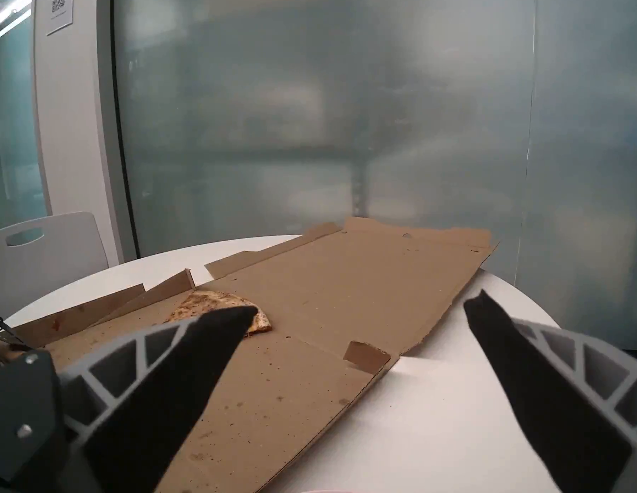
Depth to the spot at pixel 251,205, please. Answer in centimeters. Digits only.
112.2

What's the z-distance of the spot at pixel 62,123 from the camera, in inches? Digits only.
51.3

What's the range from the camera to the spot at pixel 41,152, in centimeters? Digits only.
142.3

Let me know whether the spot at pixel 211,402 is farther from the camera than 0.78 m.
nope

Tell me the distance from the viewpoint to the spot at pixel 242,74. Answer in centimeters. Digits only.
99.2

